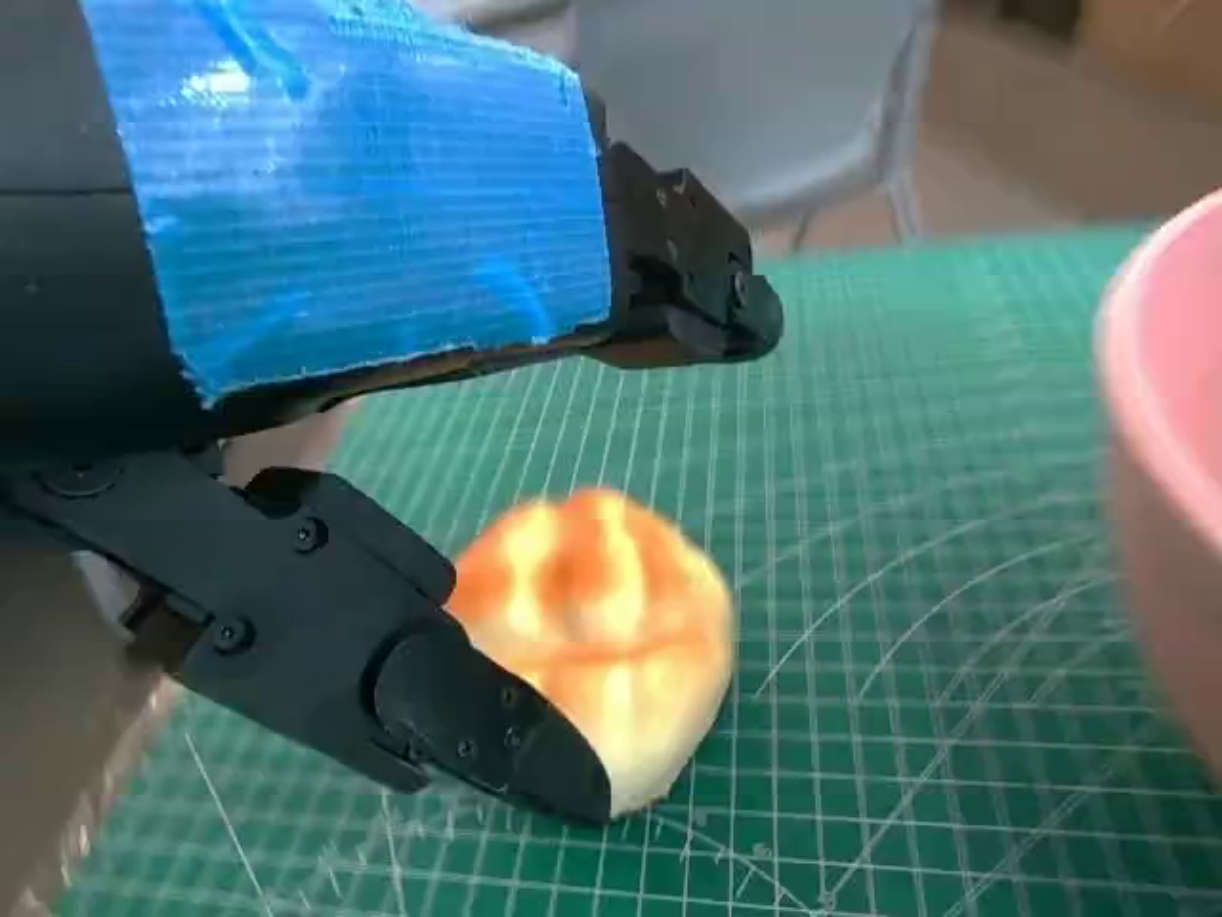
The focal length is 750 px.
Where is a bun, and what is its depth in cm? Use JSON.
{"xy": [602, 640], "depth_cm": 16.1}
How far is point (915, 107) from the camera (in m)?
0.950
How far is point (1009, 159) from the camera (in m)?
1.704
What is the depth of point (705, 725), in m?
0.167
